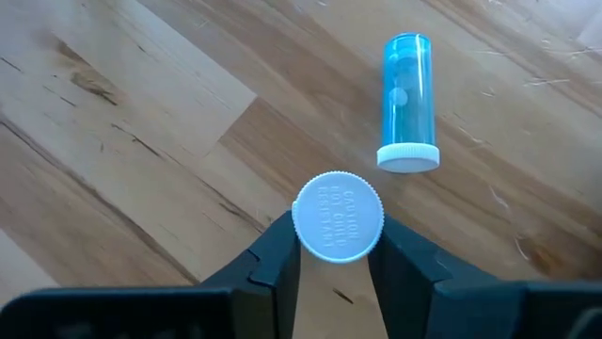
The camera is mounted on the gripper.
A caption banner slides in from one edge of the photo. From which edge, bottom or top, must it come to cover the blue bottle at (409, 100) before the white cap at (338, 216)?
top

Of two statements, 'the blue bottle at (409, 100) is left of the centre' and 'the blue bottle at (409, 100) is right of the centre', which is false, the second or the first?
the first

